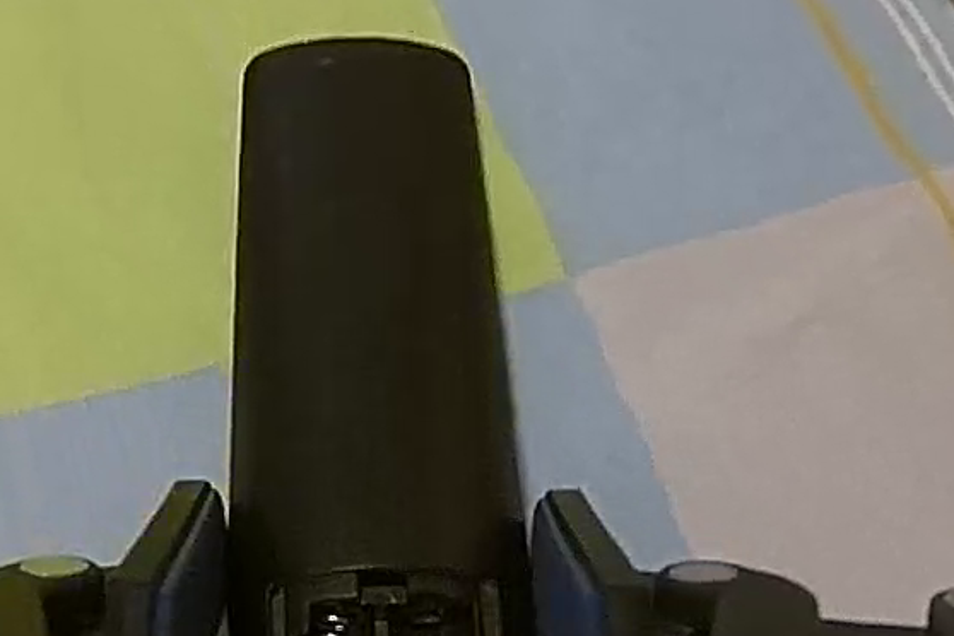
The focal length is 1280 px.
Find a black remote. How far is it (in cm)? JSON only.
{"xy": [371, 339], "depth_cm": 16.2}
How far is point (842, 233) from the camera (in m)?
0.211
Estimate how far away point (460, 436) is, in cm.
15.6
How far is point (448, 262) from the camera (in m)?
0.172
